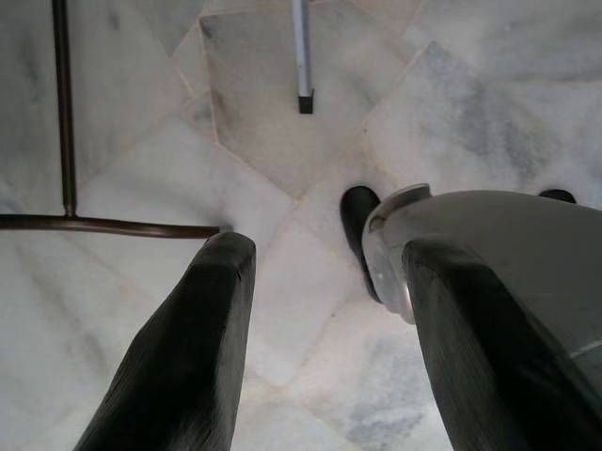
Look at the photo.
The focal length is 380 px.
In camera coordinates, the marble floor seen at [283, 142] has a depth of 0.619 m.
Checking the spot at pixel [327, 292] against the spot at pixel [65, 159], the farther from the camera turns out to be the spot at pixel [327, 292].
From where the picture was taken, the spot at pixel [93, 332] is about 0.668 m away.
